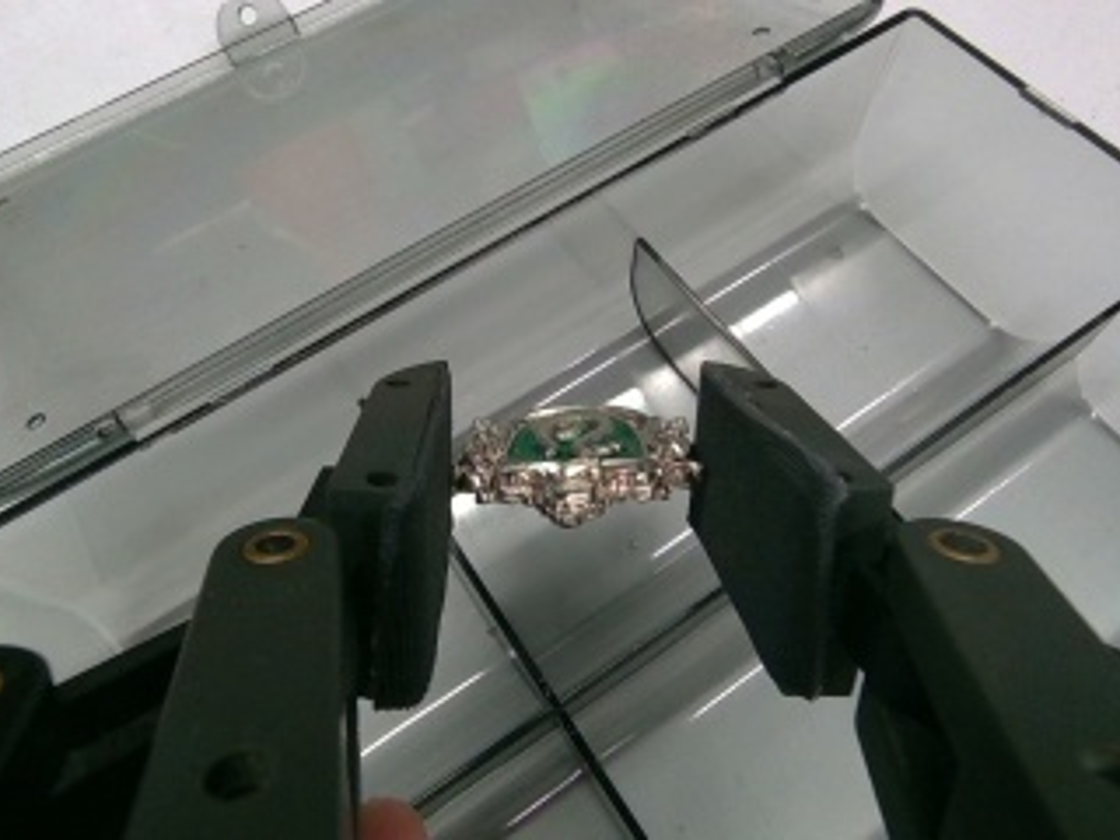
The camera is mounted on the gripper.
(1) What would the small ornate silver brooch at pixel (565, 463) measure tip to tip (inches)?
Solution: 1.2 inches
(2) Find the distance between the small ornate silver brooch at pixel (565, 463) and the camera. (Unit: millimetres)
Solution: 93 millimetres
